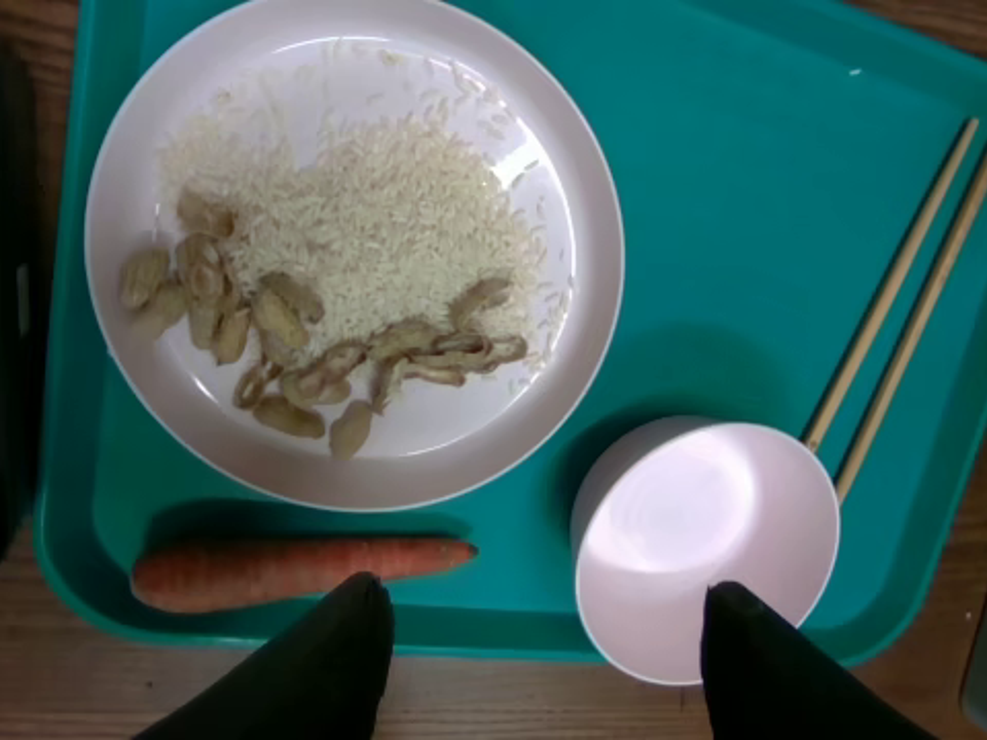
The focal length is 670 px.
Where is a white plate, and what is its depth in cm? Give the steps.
Position in the image: (284, 50)
Endpoints: (87, 254), (622, 254)
Span in pixels = 622 - 87 = 535 px
Actual span: about 18.4 cm
Depth = focal length * actual span / span in pixels = 670 * 18.4 / 535 = 23.0 cm
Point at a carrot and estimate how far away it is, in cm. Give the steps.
Position in the image: (198, 576)
Endpoints: (132, 585), (466, 543)
Span in pixels = sqrt((466 - 132)^2 + (585 - 543)^2) = 337 px
Actual span: about 12.5 cm
Depth = focal length * actual span / span in pixels = 670 * 12.5 / 337 = 24.9 cm
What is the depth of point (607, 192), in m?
0.25
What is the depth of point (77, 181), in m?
0.21
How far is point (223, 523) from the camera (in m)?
0.27
